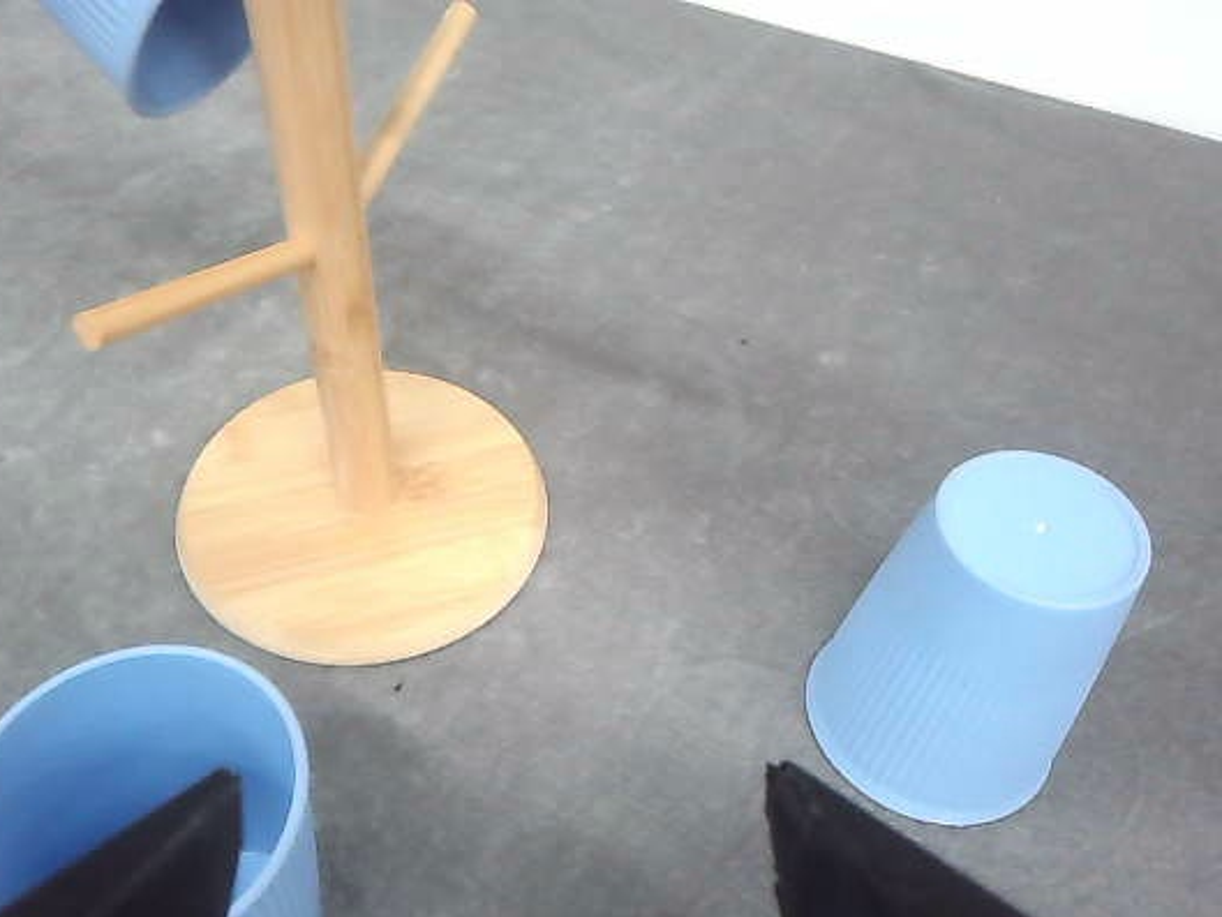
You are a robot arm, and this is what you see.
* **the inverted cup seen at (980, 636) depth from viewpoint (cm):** 29
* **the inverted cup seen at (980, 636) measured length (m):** 0.13
